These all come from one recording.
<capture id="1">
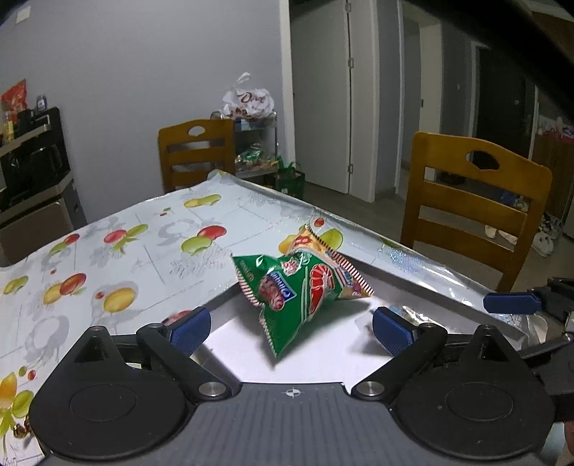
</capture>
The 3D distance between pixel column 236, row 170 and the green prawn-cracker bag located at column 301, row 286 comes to 1.2 meters.
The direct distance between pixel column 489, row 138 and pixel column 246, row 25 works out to 3.5 meters.
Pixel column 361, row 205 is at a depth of 2.4 meters.
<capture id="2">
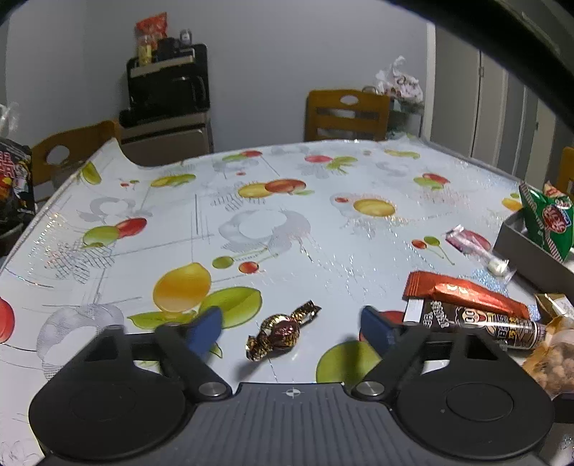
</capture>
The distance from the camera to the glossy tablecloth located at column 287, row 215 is 0.3 meters.
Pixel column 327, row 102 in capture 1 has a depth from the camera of 2.4 meters.
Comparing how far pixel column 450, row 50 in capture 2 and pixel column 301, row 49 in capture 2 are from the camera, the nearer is pixel column 301, row 49 in capture 2.
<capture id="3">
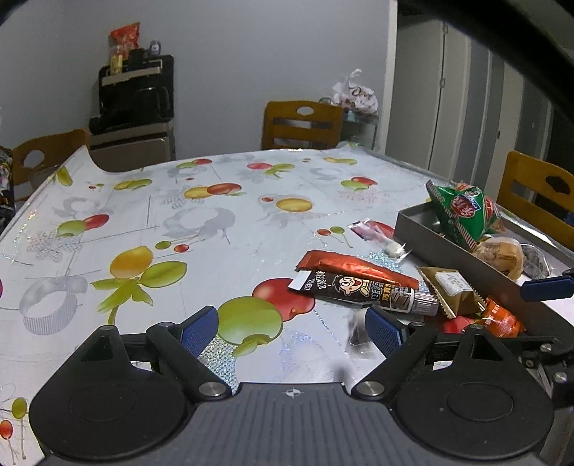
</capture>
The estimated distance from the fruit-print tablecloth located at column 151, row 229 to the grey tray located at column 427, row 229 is 0.3 meters.
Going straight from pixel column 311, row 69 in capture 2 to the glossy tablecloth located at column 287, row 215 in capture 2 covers 1.3 meters.
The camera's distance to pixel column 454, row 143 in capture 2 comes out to 2.2 meters.
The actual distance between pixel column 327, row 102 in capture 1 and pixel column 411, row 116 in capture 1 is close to 1.1 meters.
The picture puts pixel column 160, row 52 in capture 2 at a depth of 0.9 meters.
